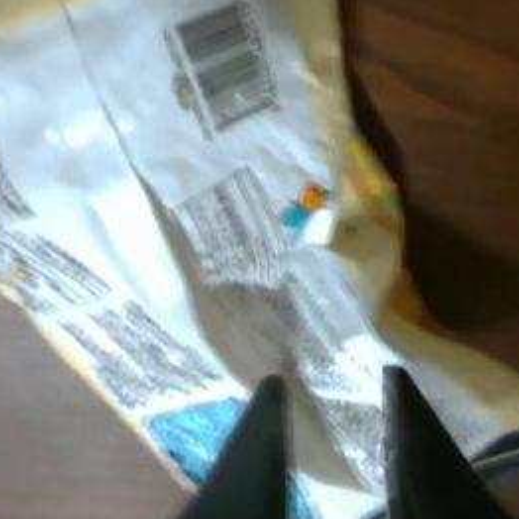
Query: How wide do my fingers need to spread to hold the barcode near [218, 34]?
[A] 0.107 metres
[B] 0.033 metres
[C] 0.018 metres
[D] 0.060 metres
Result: C
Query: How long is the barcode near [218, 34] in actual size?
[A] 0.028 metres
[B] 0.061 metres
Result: A
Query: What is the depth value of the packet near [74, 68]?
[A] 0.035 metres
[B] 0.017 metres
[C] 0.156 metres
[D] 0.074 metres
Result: C
